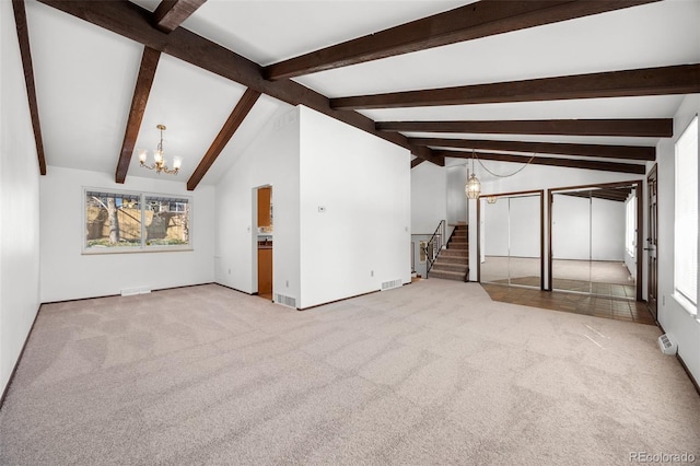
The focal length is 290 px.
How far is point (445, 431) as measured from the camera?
1928 mm

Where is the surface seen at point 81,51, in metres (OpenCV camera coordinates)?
(-3.26, -2.20, 3.57)

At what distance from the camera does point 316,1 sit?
271 centimetres

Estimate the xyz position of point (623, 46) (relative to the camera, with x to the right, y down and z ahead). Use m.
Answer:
(2.33, -1.58, 2.50)

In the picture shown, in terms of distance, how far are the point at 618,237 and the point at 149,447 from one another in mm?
10414

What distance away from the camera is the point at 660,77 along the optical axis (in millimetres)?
2668

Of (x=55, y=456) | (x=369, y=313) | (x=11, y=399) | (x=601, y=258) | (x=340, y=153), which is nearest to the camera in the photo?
(x=55, y=456)

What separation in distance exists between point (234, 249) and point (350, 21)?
538 centimetres

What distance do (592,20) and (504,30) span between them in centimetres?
65

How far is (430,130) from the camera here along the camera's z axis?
5531mm

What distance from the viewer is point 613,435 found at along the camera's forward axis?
189cm

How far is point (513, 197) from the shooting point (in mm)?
7277

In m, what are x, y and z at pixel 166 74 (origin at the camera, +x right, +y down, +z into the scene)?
(-2.59, -2.23, 4.16)

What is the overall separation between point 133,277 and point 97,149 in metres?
2.79

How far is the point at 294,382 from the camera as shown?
2.58 meters

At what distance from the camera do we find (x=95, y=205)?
6.30m

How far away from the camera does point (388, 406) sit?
7.23 feet

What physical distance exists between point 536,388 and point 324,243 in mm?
3681

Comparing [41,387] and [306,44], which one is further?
[306,44]

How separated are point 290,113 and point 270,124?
0.69 metres

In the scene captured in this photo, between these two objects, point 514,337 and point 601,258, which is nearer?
point 514,337

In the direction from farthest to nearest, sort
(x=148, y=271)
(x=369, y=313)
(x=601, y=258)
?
(x=601, y=258) → (x=148, y=271) → (x=369, y=313)
